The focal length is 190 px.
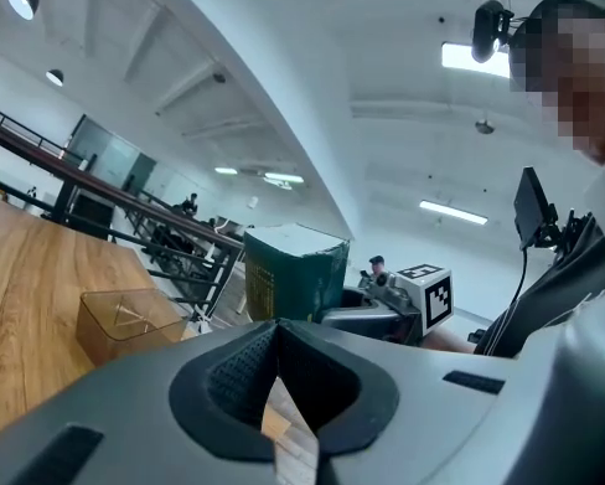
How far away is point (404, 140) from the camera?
9.978ft

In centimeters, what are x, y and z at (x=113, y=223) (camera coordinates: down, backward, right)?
(-42.3, -359.7, -517.3)

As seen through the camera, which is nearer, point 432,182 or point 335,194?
point 335,194

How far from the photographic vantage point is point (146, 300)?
39.7cm

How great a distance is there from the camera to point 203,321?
1.652 meters

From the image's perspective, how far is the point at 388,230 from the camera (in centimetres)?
502.5

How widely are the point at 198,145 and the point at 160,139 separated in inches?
59.09

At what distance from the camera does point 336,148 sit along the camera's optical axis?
9.104 feet

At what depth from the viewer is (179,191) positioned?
6.136m

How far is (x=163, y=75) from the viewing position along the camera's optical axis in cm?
274.1

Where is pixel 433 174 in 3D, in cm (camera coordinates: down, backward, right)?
(-135.6, -345.9, 277.6)

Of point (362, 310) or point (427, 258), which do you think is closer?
point (362, 310)

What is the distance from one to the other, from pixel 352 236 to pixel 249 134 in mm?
3937

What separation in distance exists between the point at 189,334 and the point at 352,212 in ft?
13.667

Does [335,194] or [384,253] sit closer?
[335,194]

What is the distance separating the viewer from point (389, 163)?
3.756 meters

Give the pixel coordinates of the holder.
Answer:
(127, 323)

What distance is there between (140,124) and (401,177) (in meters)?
8.176
